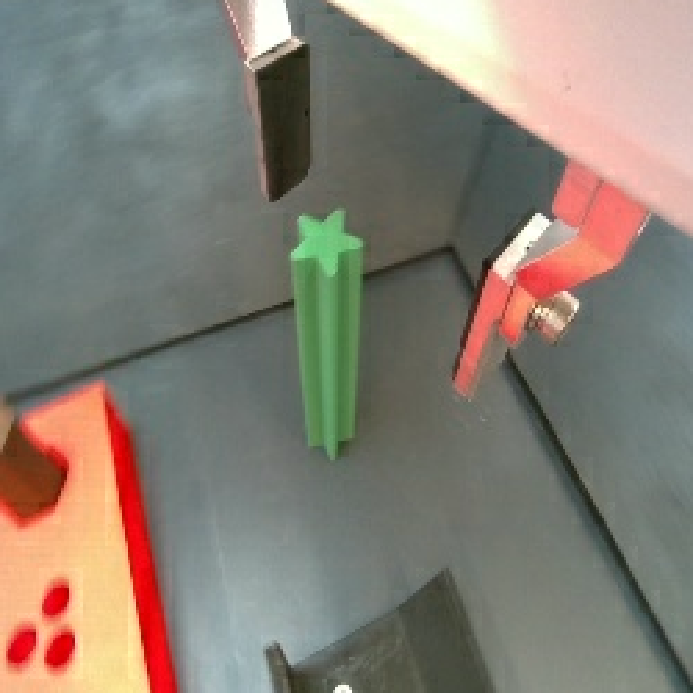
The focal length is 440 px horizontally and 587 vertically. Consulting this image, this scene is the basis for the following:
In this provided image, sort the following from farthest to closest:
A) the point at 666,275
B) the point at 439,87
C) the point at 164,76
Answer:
1. the point at 439,87
2. the point at 164,76
3. the point at 666,275

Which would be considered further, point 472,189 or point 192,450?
point 472,189

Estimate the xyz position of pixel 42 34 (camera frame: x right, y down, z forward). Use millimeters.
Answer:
(-217, -168, 306)

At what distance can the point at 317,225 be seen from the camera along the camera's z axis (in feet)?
0.707

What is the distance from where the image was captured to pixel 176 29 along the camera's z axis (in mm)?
327

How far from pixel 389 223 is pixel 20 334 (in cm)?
30.6

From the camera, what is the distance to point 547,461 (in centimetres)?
32.4

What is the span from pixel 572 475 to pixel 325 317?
215 mm

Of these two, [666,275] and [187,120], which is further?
[187,120]

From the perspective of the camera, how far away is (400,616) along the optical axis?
268 millimetres

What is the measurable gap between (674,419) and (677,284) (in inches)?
2.63

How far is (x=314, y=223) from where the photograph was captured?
21.6cm

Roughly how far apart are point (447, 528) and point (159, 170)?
0.296 metres

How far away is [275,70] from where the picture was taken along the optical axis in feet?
0.400

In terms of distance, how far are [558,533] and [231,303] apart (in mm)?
282

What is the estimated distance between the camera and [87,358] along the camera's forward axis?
1.126ft

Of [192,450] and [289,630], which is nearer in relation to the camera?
[289,630]

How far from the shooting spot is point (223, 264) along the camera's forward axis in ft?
1.181

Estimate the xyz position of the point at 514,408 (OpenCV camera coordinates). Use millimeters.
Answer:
(132, 37, 343)

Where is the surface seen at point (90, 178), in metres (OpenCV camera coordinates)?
(-0.195, -0.096, 0.326)

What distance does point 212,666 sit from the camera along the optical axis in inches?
10.23

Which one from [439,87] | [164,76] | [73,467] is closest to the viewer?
[73,467]

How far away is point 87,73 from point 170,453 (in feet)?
0.722
